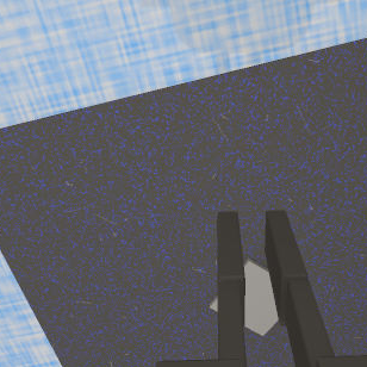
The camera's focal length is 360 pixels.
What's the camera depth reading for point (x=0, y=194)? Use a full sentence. The distance from the camera to point (x=0, y=194) comes out to 24.3 cm.
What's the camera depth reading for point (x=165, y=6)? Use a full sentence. The distance from the camera to point (x=165, y=6) comes out to 18.6 cm.
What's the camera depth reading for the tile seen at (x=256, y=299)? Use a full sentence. The distance from the camera to the tile seen at (x=256, y=299) comes out to 26.1 cm.
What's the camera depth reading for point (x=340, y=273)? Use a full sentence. The distance from the camera to point (x=340, y=273) comes out to 25.0 cm.
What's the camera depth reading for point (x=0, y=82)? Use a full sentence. The distance from the camera to point (x=0, y=82) comes out to 21.3 cm.
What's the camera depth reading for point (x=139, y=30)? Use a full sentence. The distance from the camera to point (x=139, y=30) comes out to 19.3 cm.
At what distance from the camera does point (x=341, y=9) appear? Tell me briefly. Point (x=341, y=9) lies at roughly 17.8 cm from the camera.
